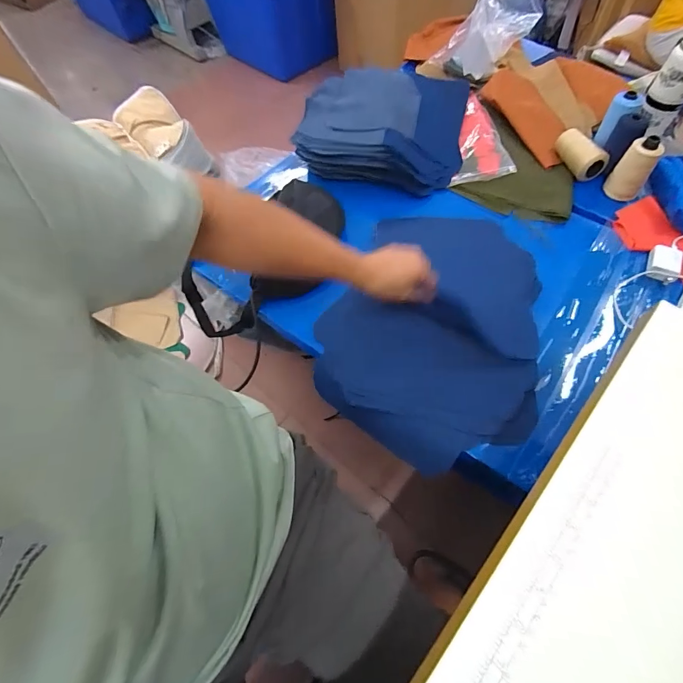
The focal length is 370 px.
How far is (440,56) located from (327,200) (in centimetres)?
63.2

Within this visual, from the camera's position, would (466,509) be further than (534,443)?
Yes

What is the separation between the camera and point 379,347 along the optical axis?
0.603 metres

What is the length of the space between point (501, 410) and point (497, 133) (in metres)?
0.648

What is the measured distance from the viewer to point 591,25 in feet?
5.268

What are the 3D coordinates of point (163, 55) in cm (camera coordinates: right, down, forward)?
(-101.3, -165.9, 223.1)

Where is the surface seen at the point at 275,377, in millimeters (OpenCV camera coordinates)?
(-186, 104, 1125)

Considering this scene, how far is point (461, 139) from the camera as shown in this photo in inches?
32.74

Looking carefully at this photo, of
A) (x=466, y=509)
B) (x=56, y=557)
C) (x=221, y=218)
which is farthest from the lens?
(x=466, y=509)

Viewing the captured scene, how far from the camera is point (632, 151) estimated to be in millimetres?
680

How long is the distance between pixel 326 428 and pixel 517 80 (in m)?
1.032

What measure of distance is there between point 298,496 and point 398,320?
30.2 centimetres

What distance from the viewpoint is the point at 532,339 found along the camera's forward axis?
0.600m

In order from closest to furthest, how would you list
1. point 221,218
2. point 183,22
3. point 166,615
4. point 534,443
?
point 166,615, point 221,218, point 534,443, point 183,22

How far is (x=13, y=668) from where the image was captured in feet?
0.663

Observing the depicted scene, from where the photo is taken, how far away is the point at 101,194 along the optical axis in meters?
0.212

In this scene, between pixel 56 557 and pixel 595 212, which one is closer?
pixel 56 557

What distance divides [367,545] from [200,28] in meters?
2.616

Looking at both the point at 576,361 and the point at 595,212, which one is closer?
the point at 576,361

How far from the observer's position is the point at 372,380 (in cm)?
58.9

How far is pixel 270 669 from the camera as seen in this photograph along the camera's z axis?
2.426 ft

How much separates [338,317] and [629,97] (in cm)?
79.9

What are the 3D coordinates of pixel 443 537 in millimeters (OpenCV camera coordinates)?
(239, 450, 851)
